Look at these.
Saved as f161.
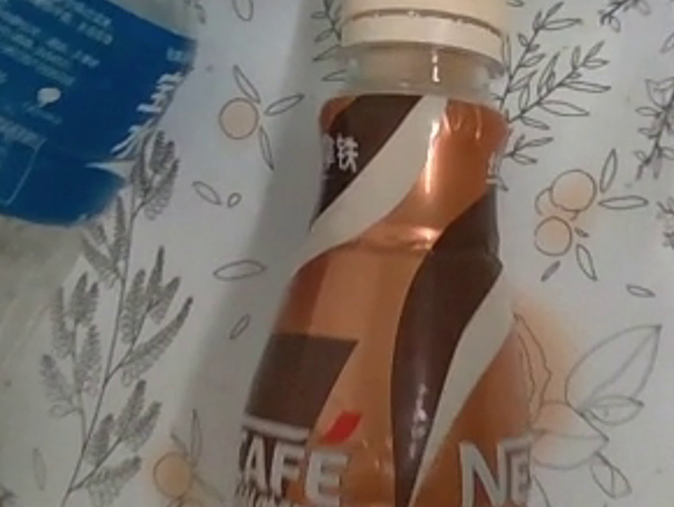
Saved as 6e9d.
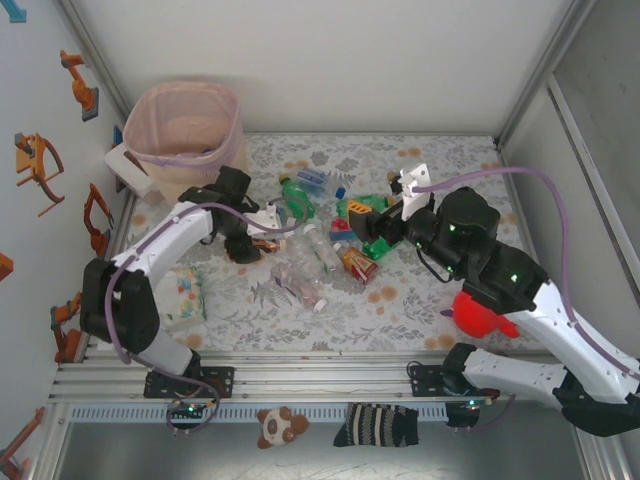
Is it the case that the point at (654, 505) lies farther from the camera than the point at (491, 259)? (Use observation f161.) Yes.
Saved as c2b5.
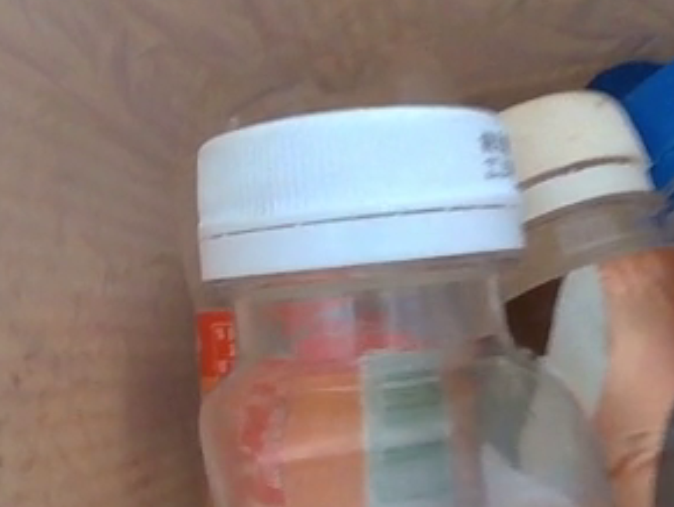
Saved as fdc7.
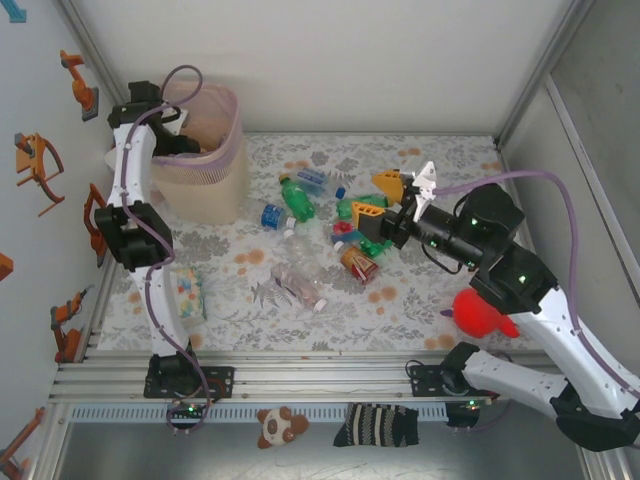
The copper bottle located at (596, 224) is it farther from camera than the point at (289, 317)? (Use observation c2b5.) Yes.
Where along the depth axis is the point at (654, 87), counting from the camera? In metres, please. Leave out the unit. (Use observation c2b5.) 0.150
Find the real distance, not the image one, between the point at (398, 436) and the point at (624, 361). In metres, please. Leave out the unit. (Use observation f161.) 0.066
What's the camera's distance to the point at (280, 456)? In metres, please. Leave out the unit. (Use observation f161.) 0.162
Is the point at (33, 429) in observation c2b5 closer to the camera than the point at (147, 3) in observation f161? Yes.
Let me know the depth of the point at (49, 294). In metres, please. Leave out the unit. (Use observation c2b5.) 0.151
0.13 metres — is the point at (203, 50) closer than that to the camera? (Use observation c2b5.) No.
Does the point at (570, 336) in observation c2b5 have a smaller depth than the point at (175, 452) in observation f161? Yes.
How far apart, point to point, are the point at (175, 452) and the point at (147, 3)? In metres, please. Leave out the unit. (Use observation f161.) 0.110
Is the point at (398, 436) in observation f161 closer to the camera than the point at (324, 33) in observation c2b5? Yes.
